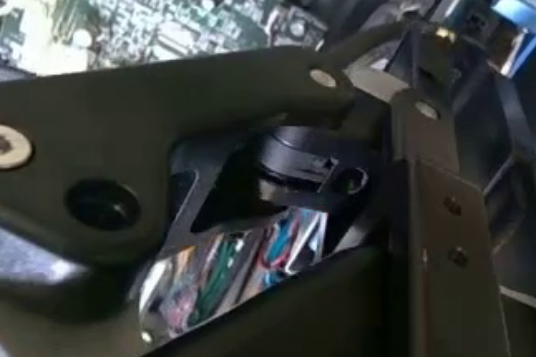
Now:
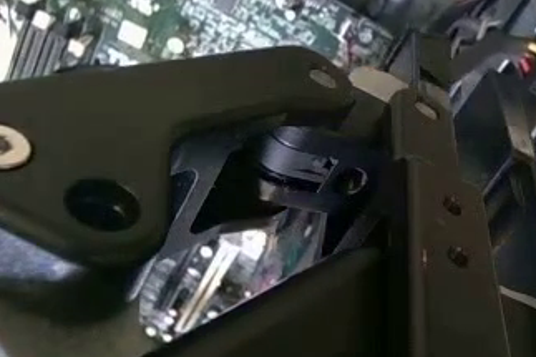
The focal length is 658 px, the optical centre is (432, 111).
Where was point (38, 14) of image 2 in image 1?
out of view
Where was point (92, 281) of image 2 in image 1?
on the gripper
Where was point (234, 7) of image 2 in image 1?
out of view
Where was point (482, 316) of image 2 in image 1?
on the gripper
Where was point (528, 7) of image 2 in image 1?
out of view
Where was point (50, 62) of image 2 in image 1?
out of view
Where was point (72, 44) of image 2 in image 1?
out of view
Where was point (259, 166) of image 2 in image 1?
on the gripper
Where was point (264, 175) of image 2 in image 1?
on the gripper
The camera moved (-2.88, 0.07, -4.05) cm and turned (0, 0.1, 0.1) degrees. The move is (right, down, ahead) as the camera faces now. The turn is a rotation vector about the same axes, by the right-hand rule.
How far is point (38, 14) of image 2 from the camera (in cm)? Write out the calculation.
In image 1: out of view, so can't triangulate
Depth by eye ≈ 32.8 cm
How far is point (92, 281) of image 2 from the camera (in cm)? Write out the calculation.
In image 1: it moves with the camera, so can't triangulate
Depth by eye ≈ 6.3 cm
